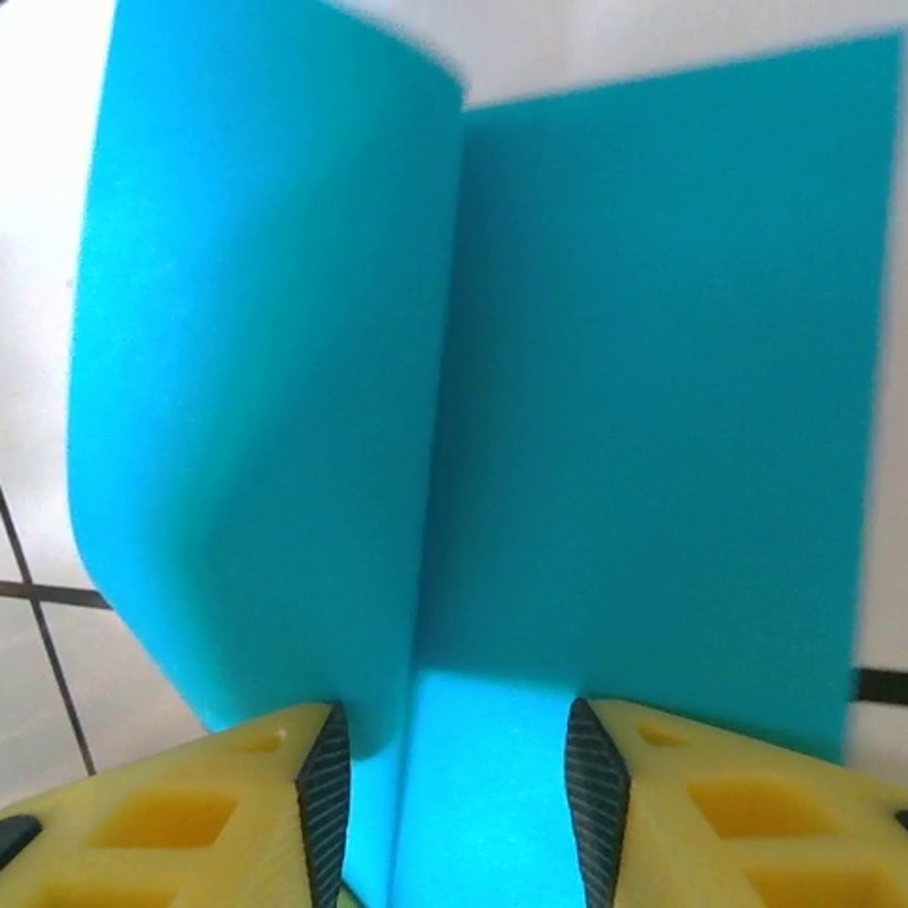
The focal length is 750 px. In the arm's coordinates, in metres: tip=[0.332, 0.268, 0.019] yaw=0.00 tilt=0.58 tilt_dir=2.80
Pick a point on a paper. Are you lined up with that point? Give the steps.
Paper: at (655, 379)
Spot straight below the gripper: (487, 711)
Gap right in the image ≈ 0.019 m
Gap up in the image ≈ 0.046 m
Image right, in the arm's axes = (cos(yaw), sin(yaw)) = (cos(0.00), sin(0.00)) = (1.000, 0.000)
Image up, in the arm's axes = (-sin(yaw), cos(yaw)) = (0.000, 1.000)
Move = gap right × image right + gap up × image up = 0.019 × (1.000, 0.000) + 0.046 × (0.000, 1.000) = (0.019, 0.046) m
New position = tip + move = (0.332, 0.268) + (0.019, 0.046) = (0.351, 0.314) m
Length of the move = √(0.019² + 0.046²) = 0.050 m
Lined up (within 0.02 m)? 0.050 ≥ 0.02, so no
